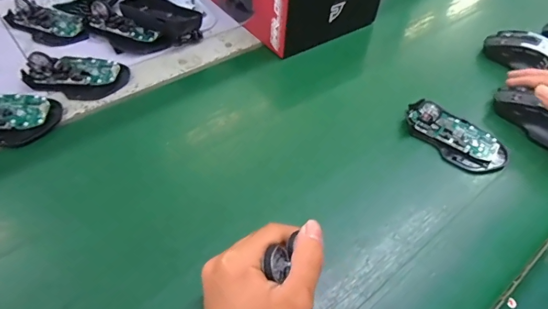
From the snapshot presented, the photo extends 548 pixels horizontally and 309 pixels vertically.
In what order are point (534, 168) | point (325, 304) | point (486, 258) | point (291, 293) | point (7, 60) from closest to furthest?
point (291, 293) < point (325, 304) < point (486, 258) < point (534, 168) < point (7, 60)

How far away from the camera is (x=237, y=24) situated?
22.00 inches

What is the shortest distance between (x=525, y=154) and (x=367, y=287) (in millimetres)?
263

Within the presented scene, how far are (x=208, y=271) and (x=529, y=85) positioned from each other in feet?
1.435

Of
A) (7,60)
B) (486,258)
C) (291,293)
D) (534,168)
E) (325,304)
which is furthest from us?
(7,60)

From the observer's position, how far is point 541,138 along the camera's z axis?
0.435 m

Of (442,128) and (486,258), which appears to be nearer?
(486,258)

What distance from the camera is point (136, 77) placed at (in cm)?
45.8

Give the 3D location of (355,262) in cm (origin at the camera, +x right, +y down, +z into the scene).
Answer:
(7.2, 9.4, 32.7)

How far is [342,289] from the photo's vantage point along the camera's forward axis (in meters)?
0.312

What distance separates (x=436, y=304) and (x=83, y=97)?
0.424 m

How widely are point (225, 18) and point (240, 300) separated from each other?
0.444 m

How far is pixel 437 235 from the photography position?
13.66 inches

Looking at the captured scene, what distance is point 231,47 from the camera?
513 millimetres

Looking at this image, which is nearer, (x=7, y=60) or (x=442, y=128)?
(x=442, y=128)

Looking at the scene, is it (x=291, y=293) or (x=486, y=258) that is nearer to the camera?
(x=291, y=293)

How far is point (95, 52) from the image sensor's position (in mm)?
485

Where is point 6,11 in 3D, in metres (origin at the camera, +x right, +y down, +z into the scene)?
(-0.368, -0.196, 0.515)

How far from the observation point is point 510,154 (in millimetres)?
423

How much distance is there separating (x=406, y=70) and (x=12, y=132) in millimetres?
557

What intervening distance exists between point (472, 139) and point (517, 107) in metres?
0.076

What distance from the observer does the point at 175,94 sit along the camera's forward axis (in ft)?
1.549

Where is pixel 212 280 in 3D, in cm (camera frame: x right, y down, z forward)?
(-4.1, 8.3, 24.8)
